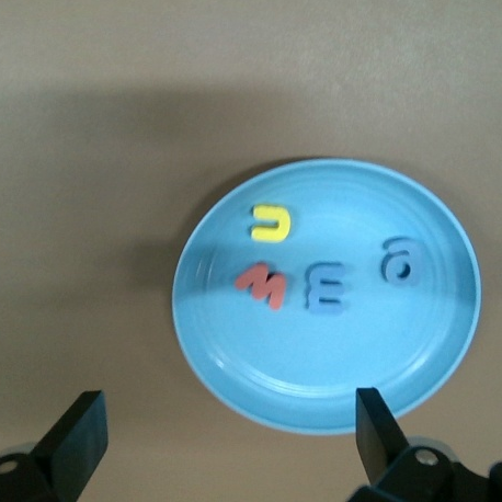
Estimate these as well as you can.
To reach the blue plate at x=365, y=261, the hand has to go right.
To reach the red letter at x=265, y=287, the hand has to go right.
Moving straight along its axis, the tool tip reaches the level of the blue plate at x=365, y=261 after 12.2 centimetres.
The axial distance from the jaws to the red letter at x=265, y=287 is 12.4 centimetres.
